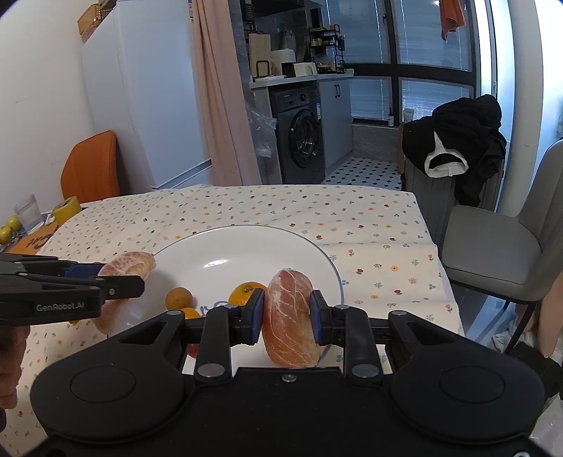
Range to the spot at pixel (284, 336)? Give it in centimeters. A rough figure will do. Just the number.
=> 11
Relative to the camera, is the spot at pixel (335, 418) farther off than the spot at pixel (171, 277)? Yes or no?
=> no
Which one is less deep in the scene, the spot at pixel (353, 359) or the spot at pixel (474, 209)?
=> spot at pixel (353, 359)
